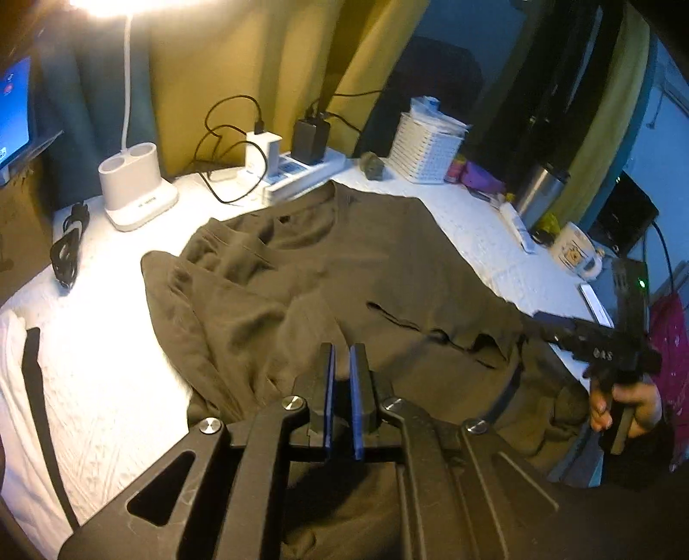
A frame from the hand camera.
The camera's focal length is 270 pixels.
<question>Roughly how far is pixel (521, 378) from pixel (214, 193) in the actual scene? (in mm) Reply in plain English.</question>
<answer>Straight-line distance, pixel (521, 378) to pixel (214, 193): 460 millimeters.</answer>
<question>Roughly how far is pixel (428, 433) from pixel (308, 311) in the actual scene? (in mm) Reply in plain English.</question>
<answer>Straight-line distance, pixel (428, 433) to pixel (308, 311): 166 millimeters.</answer>
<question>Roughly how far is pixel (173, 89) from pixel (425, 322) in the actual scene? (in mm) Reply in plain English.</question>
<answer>Straight-line distance, pixel (173, 89) to pixel (425, 322): 425 millimeters.</answer>
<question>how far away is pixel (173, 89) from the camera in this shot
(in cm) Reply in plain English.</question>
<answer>From the lens, pixel (173, 89) is about 21.9 centimeters away.</answer>
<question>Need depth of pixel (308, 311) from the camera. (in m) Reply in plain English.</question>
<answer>The camera is separated from pixel (308, 311) by 0.218 meters.</answer>
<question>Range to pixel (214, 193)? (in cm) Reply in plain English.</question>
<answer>The distance from the camera to pixel (214, 193) is 32.0 centimeters.</answer>
